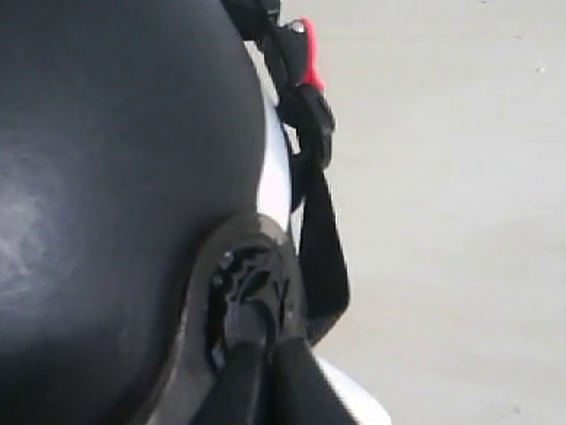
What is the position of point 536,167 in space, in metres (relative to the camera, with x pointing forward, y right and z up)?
(0.539, 0.188, 0.034)

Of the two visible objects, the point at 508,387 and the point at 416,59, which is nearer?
the point at 508,387

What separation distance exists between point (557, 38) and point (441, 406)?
0.347m

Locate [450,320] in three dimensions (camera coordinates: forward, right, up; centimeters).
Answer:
(48.0, 11.0, -7.1)

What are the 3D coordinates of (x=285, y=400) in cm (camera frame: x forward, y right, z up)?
(9.5, 0.0, -2.5)

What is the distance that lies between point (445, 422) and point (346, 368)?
7.2 cm

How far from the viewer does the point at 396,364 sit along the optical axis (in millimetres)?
471

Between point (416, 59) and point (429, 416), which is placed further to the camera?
point (416, 59)

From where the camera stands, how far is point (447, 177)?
1.827 ft

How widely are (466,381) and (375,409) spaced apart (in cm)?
5.8

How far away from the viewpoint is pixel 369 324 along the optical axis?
0.495m

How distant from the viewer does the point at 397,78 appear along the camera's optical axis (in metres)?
0.645

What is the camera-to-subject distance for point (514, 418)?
429 mm

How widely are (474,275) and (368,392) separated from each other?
0.361 ft

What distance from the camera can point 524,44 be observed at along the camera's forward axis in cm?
62.6

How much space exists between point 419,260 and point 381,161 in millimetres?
105

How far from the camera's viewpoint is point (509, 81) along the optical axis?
1.981ft

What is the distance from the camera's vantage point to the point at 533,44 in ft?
2.043

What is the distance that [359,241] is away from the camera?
0.541m

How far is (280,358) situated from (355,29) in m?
0.636
